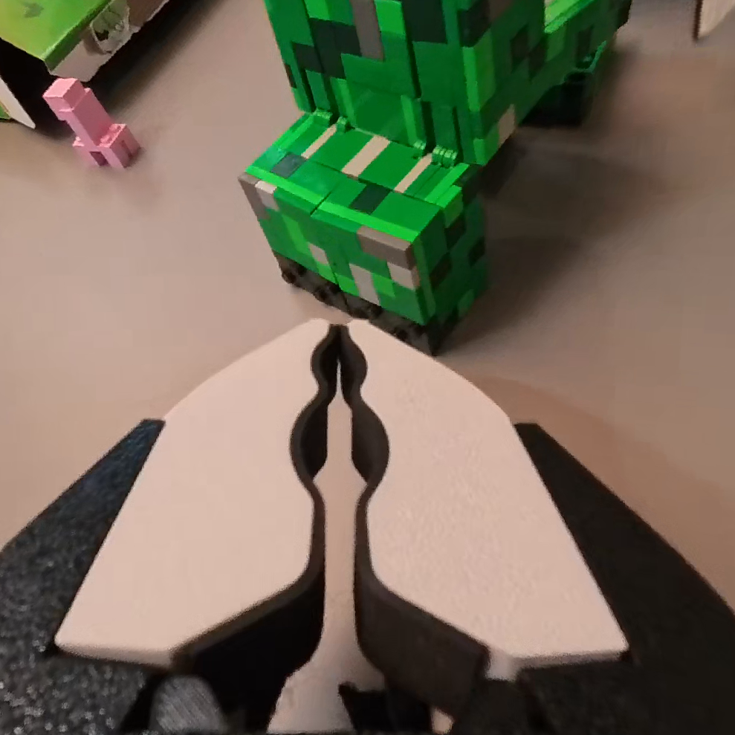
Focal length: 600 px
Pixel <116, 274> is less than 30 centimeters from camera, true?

Yes

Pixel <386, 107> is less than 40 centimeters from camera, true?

Yes

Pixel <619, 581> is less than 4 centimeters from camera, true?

No

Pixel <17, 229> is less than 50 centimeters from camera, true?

Yes

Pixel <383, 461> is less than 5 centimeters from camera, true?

No

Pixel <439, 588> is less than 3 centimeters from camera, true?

No

